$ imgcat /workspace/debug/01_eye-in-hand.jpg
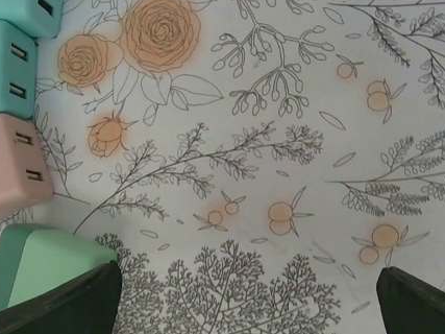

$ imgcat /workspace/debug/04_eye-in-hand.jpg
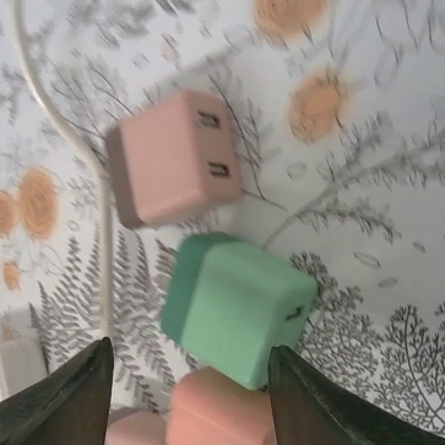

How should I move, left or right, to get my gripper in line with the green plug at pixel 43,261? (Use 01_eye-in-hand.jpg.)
left
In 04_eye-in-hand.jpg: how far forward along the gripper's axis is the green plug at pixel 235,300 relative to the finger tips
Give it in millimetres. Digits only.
17
